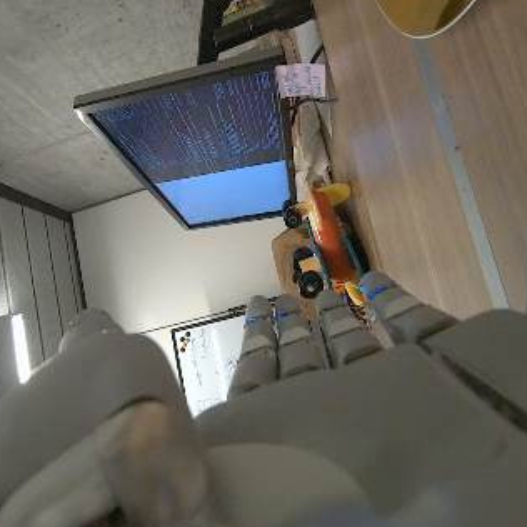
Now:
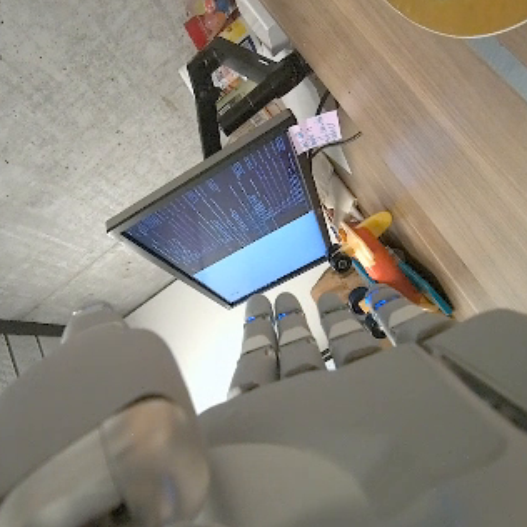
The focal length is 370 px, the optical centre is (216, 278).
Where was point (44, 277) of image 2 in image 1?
[13, 137]
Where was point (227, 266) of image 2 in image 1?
[193, 187]
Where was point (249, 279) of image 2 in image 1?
[212, 208]
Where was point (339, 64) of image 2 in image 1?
[334, 22]
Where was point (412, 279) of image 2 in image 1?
[348, 253]
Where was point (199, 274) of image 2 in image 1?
[162, 185]
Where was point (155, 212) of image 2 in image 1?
[127, 105]
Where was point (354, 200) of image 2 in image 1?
[328, 165]
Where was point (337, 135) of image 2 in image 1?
[321, 92]
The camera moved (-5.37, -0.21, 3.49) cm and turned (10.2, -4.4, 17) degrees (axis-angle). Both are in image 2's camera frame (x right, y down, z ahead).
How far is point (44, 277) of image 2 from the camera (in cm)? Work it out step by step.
Match in image 1: (13, 137)
Lens distortion: small, but non-square pixels can throw off triangulation
Estimated depth ≈ 176.1 cm
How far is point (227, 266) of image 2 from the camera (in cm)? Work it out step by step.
Match in image 1: (193, 187)
Lens distortion: small, but non-square pixels can throw off triangulation
Estimated depth ≈ 93.7 cm
